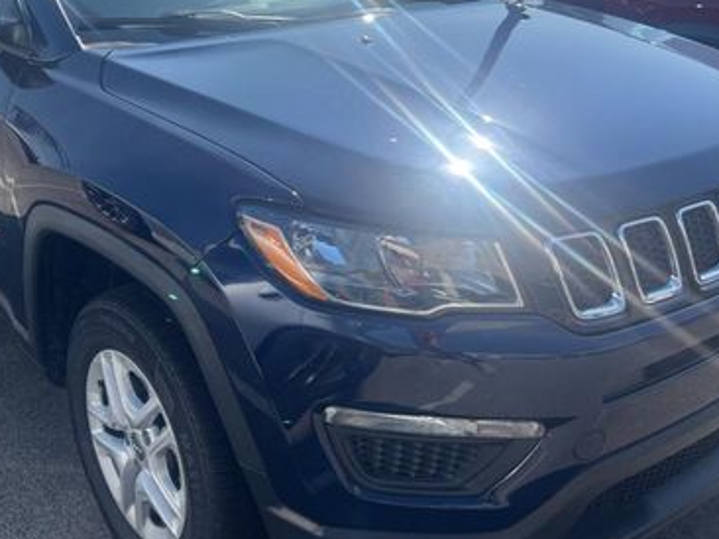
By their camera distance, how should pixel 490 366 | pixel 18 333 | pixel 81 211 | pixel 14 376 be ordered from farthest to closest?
pixel 14 376 > pixel 18 333 > pixel 81 211 > pixel 490 366

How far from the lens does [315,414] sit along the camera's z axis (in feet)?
6.68

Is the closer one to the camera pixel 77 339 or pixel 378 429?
pixel 378 429

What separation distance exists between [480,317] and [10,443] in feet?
6.28

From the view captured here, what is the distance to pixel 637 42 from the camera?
9.95 feet

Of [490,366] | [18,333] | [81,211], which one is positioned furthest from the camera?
[18,333]

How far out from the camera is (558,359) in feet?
6.53

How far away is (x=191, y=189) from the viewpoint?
2.19 meters

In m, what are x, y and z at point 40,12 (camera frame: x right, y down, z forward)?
(-0.85, -0.68, 2.76)

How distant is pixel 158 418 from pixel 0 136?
93 cm

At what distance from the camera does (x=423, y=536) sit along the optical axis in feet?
6.80

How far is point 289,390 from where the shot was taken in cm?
204

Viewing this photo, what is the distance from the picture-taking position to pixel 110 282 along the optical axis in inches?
109

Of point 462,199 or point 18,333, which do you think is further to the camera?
point 18,333

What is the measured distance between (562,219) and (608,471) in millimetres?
493

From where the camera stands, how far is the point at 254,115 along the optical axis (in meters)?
2.29

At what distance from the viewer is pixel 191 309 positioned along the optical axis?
2.18 m

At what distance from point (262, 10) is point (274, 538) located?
5.03 ft

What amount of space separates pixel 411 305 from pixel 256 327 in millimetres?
306

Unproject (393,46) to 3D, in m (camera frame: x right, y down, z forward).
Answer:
(0.09, -0.59, 2.79)

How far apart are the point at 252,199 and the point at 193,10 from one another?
1073mm

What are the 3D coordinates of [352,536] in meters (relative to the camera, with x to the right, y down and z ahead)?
(-0.01, 0.51, 2.09)

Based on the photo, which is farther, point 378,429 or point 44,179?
point 44,179
